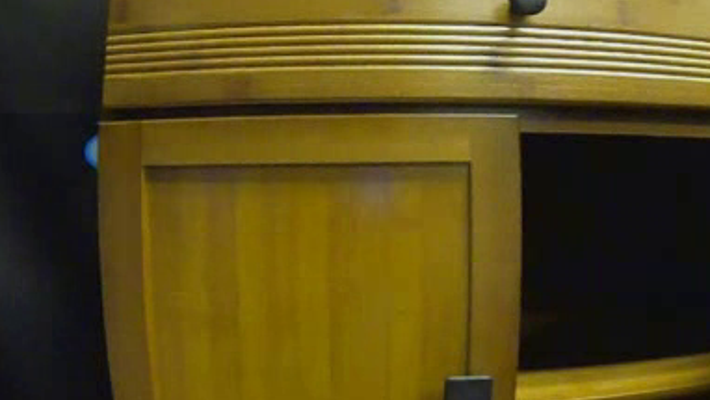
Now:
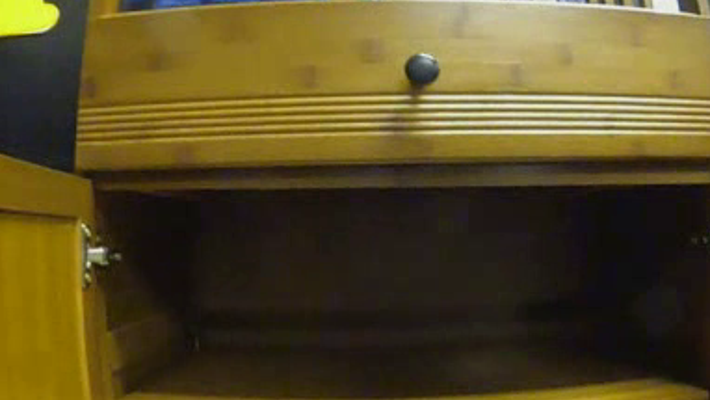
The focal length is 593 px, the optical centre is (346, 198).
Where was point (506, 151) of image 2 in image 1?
[614, 96]
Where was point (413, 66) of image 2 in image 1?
out of view
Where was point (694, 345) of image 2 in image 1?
out of view
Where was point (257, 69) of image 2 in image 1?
out of view
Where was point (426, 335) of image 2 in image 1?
hidden
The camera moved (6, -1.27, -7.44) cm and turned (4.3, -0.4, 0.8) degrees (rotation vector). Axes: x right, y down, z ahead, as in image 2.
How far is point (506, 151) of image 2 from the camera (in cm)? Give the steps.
In image 1: (614, 96)
Lens distortion: too large to triangulate
Estimated depth ≈ 44.9 cm
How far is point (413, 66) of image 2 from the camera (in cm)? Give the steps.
In image 1: out of view, so can't triangulate
Estimated depth ≈ 44.4 cm
